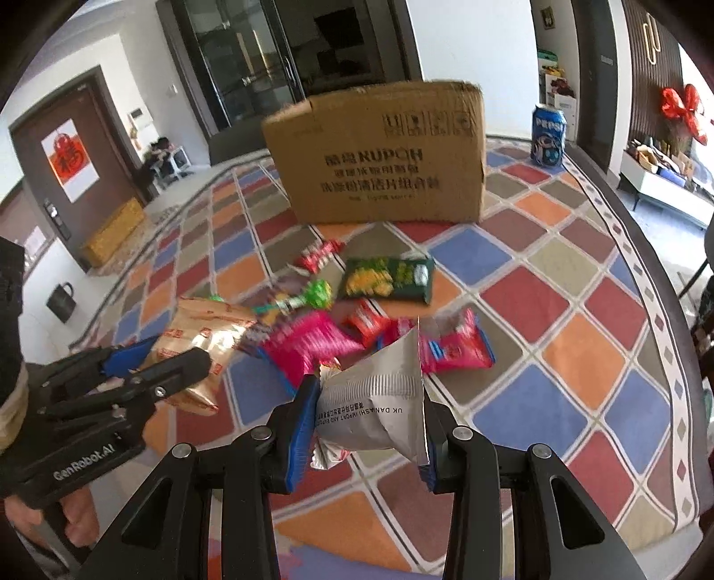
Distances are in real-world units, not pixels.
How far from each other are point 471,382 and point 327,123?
0.853 feet

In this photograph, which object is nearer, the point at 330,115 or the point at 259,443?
the point at 259,443

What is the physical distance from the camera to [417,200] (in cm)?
27.6

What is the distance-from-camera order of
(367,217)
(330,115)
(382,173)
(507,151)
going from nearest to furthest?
(330,115)
(382,173)
(367,217)
(507,151)

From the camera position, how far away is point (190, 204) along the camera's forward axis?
0.591 metres

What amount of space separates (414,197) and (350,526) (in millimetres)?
296

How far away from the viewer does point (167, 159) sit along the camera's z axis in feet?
4.905

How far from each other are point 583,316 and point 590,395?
0.075m

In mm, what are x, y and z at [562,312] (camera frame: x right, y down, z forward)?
(174, 4, 191)

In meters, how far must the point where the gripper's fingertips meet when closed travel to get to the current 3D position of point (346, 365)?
0.080

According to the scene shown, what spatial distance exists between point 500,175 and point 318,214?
0.926ft

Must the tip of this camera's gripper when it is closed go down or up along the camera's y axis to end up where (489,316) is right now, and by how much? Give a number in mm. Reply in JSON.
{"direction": "up", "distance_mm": 30}

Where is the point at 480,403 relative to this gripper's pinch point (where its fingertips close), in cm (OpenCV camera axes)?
(8.0, 2.8, 3.8)

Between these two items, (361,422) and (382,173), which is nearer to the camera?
(361,422)

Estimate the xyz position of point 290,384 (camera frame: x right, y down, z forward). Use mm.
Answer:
(-52, 57, 193)

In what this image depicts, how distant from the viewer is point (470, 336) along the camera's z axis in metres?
0.187

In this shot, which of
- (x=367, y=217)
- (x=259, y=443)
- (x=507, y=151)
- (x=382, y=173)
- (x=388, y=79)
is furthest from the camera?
(x=388, y=79)

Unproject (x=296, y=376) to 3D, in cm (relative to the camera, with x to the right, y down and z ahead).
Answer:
(-4.5, 4.8, 18.6)

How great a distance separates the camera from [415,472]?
0.481ft

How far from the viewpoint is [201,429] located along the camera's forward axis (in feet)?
0.631

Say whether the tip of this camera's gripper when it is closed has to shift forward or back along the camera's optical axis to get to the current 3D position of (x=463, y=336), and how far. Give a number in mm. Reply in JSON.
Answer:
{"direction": "forward", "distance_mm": 57}

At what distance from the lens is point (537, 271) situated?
0.224m

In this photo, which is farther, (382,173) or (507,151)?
(507,151)

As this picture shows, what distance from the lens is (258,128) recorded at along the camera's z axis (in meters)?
0.807

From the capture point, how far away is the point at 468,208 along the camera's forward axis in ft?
0.868

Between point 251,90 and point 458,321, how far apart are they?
197.1 centimetres

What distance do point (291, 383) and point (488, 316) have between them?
0.162 m
